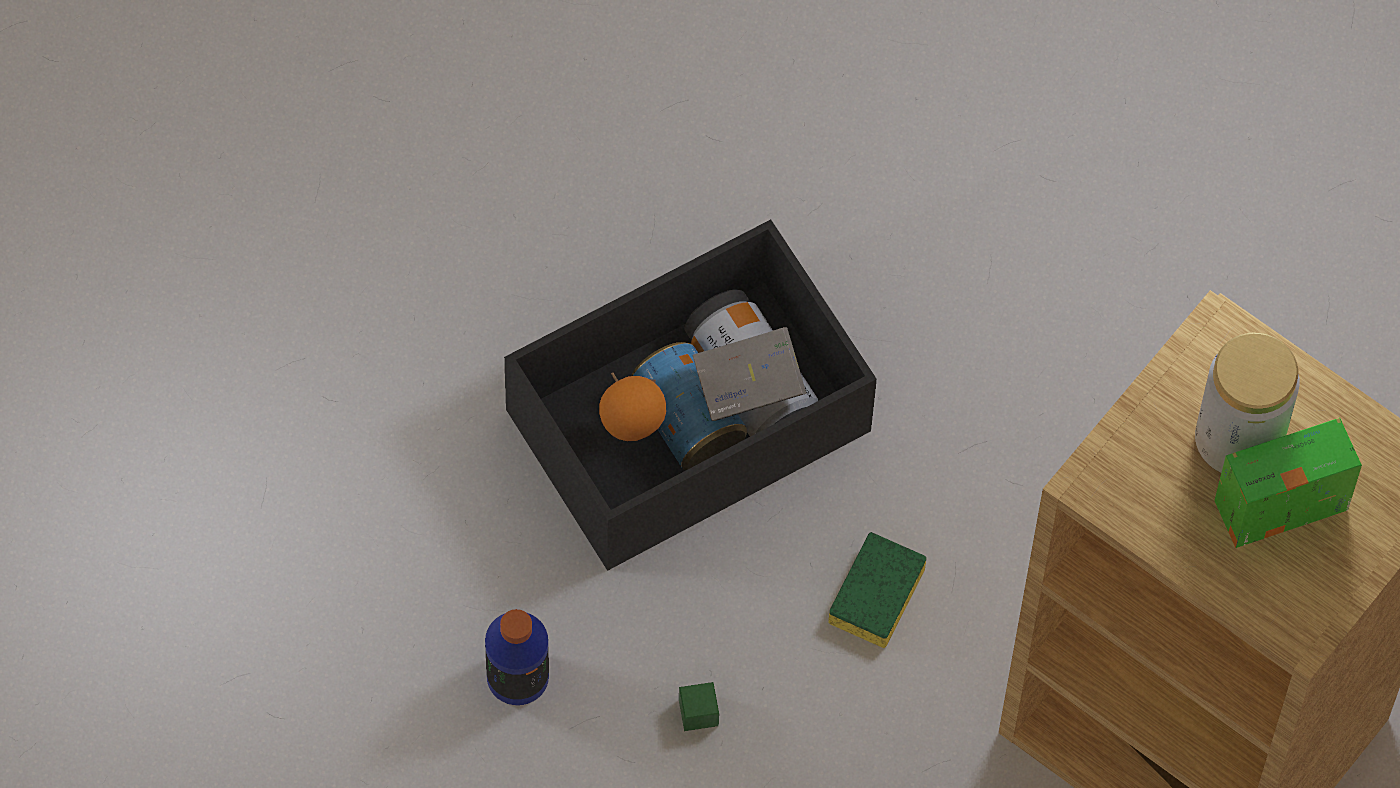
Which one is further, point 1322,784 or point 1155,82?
point 1155,82

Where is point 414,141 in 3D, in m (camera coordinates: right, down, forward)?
(-0.288, -0.255, 5.489)

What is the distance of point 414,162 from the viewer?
547.8cm

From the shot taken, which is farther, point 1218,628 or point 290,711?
point 290,711

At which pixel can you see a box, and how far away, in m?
(1287, 482), 4.613 m

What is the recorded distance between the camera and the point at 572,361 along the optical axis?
533.0 centimetres

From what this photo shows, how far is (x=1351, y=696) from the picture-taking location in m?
4.920

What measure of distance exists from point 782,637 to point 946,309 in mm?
392

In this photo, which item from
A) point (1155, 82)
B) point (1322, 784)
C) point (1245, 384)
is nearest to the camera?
point (1245, 384)

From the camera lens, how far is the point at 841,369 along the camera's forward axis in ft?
17.449

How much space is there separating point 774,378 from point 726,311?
0.118m

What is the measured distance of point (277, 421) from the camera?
535.2 cm

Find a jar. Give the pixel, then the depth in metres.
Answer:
[1246,396], 4.597 metres

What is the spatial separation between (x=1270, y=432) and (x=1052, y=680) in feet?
1.590

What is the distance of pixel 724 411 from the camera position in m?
5.246

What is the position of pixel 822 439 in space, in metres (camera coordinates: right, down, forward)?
(0.120, 0.044, 5.307)

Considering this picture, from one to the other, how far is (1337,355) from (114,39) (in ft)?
4.191

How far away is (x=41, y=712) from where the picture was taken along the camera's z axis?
17.112 ft

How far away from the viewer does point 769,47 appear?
5543mm
